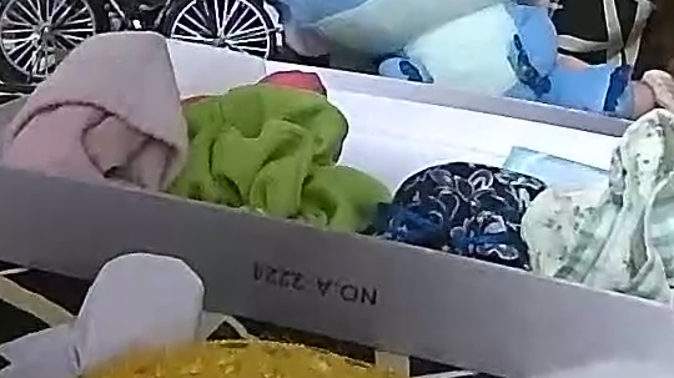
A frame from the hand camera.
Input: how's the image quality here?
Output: it's a bit soft and blurry, with fine details smeared.
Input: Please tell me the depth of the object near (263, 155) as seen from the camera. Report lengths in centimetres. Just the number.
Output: 30.3
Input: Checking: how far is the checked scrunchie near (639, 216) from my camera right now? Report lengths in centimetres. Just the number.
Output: 23.8
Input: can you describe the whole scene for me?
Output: a long white box sits across the middle with bunched-up fabric in pink, green, patterned dark blue and a pale print inside it. behind it there are black spoked wheels on the left and a light blue plush-looking thing on the right. in front, there's something white and rounded next to something shiny and yellow.
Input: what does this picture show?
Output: a white box holding several bunched-up pieces of fabric in different colours, with a few other objects around it.
